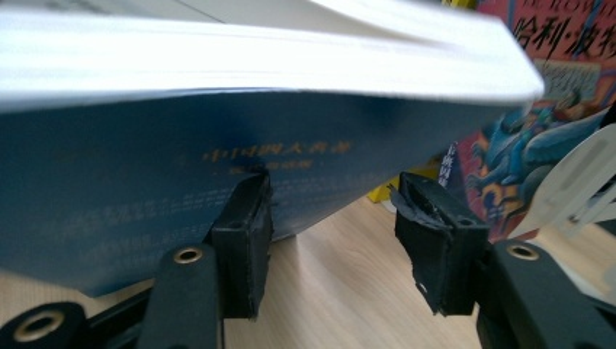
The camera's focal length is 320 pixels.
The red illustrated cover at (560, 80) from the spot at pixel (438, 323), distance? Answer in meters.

Close to 0.226 meters.

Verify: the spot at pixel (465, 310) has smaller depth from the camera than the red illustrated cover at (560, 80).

Yes.

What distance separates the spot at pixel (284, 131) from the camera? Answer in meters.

That's 0.106 meters.

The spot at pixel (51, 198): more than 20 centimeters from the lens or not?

No.

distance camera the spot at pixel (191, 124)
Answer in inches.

Somewhere near 3.5 inches.

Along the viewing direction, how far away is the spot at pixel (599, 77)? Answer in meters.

It's roughly 0.268 meters from the lens.

